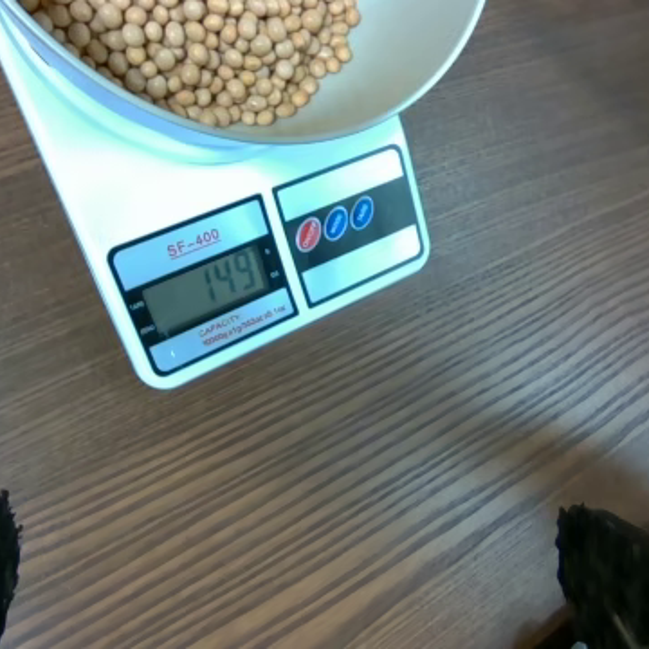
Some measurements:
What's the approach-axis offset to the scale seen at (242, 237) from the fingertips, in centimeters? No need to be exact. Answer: That'd be 16 centimeters.
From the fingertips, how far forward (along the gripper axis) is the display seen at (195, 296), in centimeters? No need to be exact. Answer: Around 15 centimeters forward.
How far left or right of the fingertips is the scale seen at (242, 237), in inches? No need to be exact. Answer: It comes to 1 inch left.
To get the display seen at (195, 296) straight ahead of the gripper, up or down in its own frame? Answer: Move the gripper down.
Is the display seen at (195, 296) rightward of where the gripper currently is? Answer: no
